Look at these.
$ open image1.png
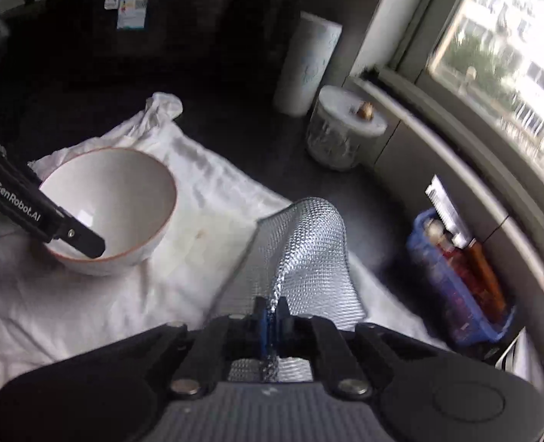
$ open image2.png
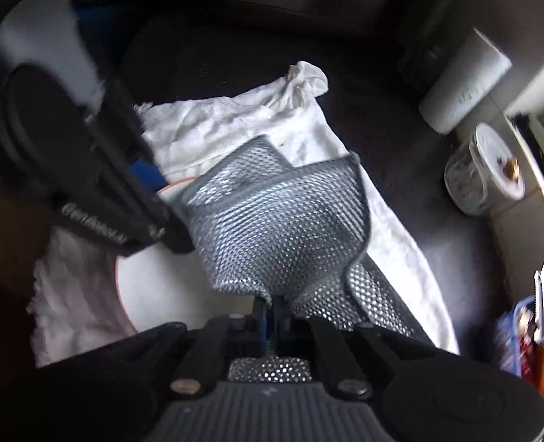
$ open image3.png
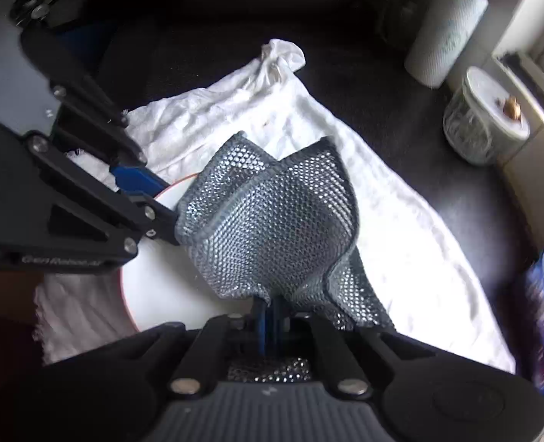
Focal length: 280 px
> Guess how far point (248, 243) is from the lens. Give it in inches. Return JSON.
{"estimate_in": 5.1}
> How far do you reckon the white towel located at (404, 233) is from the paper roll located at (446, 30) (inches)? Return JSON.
{"estimate_in": 11.5}
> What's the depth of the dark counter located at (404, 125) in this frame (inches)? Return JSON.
{"estimate_in": 11.4}
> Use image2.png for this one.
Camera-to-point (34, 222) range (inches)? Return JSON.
{"estimate_in": 7.5}
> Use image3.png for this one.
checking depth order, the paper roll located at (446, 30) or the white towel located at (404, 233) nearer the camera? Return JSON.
{"estimate": "white towel"}
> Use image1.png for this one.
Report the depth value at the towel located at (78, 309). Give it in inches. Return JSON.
{"estimate_in": 6.9}
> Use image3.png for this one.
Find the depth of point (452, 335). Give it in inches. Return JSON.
{"estimate_in": 7.4}
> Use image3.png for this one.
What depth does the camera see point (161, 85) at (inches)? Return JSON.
{"estimate_in": 10.8}
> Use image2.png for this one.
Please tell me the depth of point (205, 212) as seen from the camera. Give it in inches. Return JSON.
{"estimate_in": 5.0}
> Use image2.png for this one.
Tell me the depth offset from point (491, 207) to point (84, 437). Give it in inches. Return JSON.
{"estimate_in": -9.7}
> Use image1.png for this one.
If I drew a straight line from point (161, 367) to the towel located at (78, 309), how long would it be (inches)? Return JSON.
{"estimate_in": 6.6}
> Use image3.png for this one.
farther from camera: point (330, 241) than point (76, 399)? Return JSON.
{"estimate": true}
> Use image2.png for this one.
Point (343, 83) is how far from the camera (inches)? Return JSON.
{"estimate_in": 14.2}
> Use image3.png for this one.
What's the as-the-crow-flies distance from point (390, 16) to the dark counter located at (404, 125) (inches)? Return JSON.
{"estimate_in": 10.0}
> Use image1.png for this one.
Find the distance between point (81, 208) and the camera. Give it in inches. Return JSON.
{"estimate_in": 8.1}
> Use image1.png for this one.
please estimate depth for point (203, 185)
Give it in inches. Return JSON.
{"estimate_in": 11.7}
